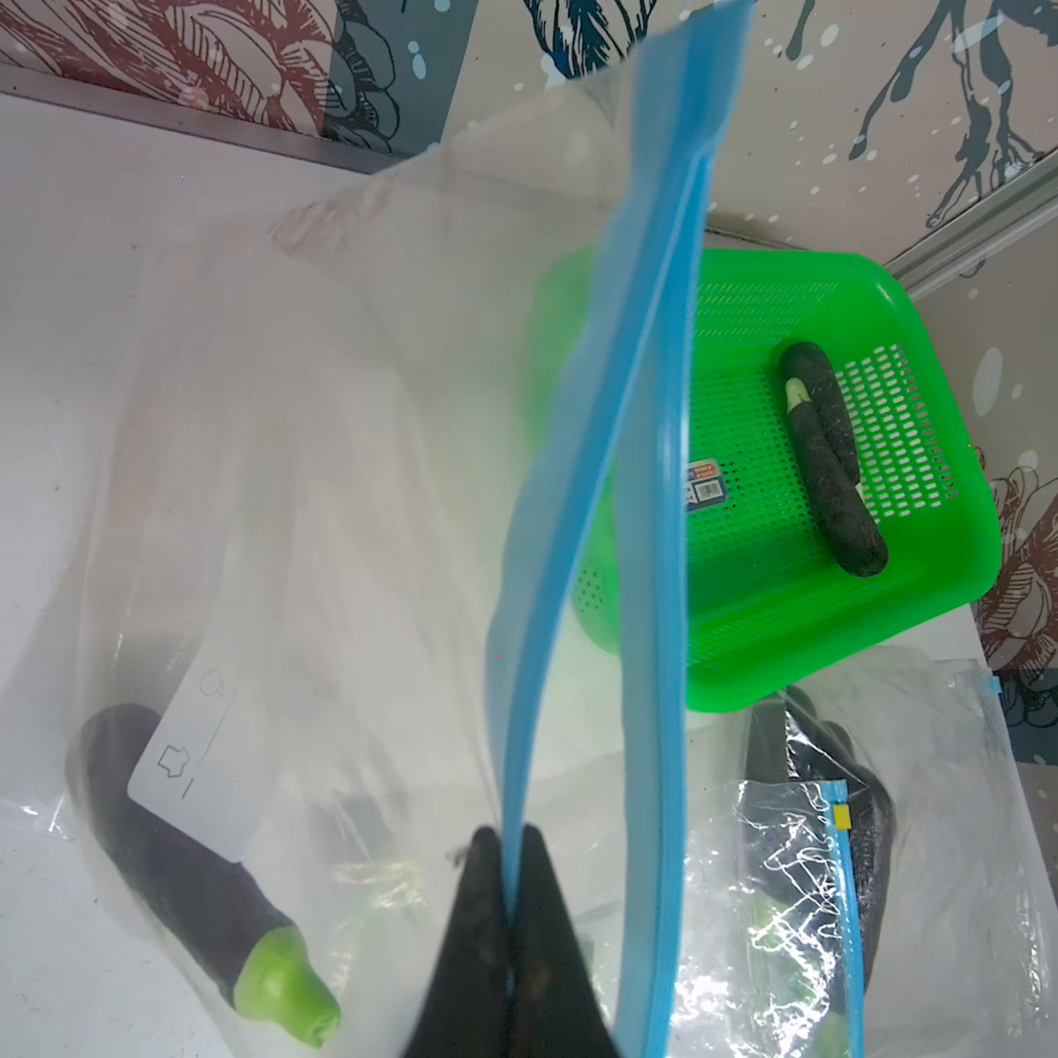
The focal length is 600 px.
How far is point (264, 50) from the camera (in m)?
0.388
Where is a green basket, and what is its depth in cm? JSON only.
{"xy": [762, 655], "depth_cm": 36.1}
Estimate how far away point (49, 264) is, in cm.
32.9
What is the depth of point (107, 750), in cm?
28.0
